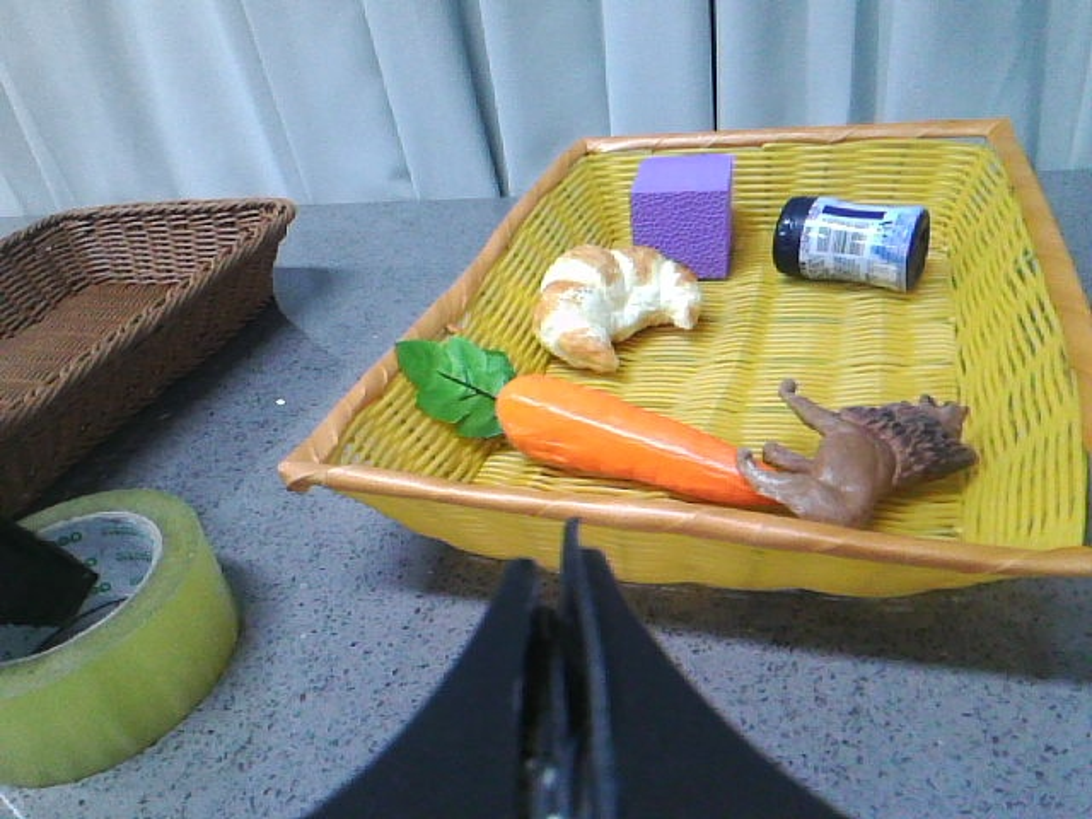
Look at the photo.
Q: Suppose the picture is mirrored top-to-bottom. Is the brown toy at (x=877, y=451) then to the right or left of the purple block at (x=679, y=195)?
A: right
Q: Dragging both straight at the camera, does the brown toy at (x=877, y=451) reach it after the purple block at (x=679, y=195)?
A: no
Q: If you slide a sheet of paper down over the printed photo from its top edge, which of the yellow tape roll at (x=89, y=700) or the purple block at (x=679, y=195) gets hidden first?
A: the purple block
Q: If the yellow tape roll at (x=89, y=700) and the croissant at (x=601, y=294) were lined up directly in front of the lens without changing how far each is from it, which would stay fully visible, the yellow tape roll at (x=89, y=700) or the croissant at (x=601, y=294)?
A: the yellow tape roll
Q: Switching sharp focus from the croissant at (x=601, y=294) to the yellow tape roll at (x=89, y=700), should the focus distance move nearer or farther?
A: nearer
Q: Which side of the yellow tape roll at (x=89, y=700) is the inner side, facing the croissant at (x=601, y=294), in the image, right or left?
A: right
